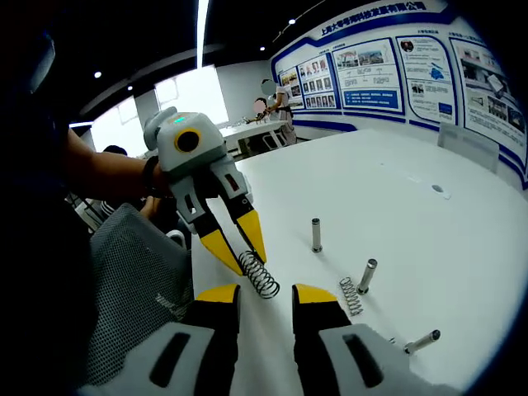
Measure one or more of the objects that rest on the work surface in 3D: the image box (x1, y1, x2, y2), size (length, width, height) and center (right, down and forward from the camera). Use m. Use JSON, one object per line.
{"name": "silver metal pin", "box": [356, 259, 378, 295], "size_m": [0.015, 0.010, 0.059], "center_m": [0.116, 0.093, 0.158]}
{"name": "silver metal pin", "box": [312, 218, 323, 252], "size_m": [0.013, 0.011, 0.057], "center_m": [0.076, 0.057, 0.240]}

